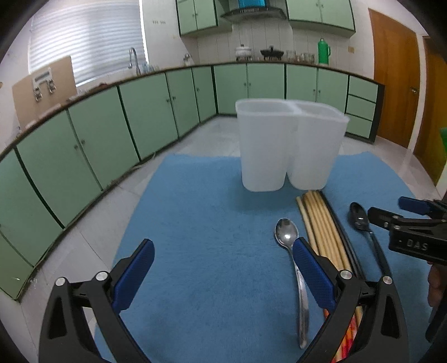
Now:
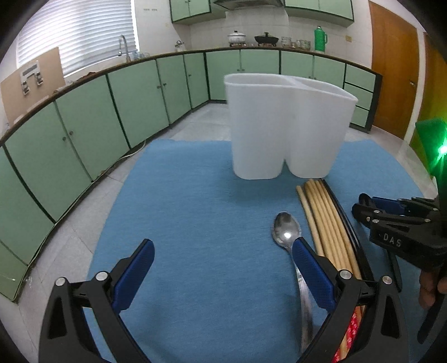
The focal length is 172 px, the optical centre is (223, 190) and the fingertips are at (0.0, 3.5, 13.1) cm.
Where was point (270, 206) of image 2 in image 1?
[273, 214]
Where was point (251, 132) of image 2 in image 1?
[258, 151]
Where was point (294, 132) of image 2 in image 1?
[294, 151]
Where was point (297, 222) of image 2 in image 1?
[296, 227]
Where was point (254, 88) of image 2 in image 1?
[261, 116]
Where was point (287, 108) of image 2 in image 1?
[288, 131]
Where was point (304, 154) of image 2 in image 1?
[303, 169]
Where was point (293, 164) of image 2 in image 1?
[293, 178]
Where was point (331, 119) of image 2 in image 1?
[326, 139]
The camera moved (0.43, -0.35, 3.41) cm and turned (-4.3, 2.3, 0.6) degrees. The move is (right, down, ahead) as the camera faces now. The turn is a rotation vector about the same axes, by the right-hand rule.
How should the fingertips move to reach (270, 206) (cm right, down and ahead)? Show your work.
Same point in image 1: (273, 214)
Lens distortion: small
Corrected for the turn = (273, 214) rotated by (4.3, -2.3, -0.6) degrees = (265, 200)
Shift in y = 200 - 206 = -6 px, too small to triangulate
Depth by eye ≈ 18.6 cm
Right of the camera ≈ 5.3 cm
Down from the camera ≈ 1.8 cm
Offset = (right, down, depth) - fingertips = (5.3, 1.8, 18.6) - (0.0, 3.5, 13.1) = (5.3, -1.7, 5.5) cm
Between the fingers? no
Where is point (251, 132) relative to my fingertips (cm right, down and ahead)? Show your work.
Same point in image 1: (258, 151)
Lens distortion: small
Corrected for the turn = (258, 151) rotated by (4.3, -2.3, -0.6) degrees = (251, 137)
Shift in y = 137 - 132 = 5 px, too small to triangulate
Depth by eye ≈ 16.5 cm
Right of the camera ≈ 2.8 cm
Down from the camera ≈ -5.8 cm
Offset = (right, down, depth) - fingertips = (2.8, -5.8, 16.5) - (0.0, 3.5, 13.1) = (2.8, -9.3, 3.4) cm
Between the fingers? no
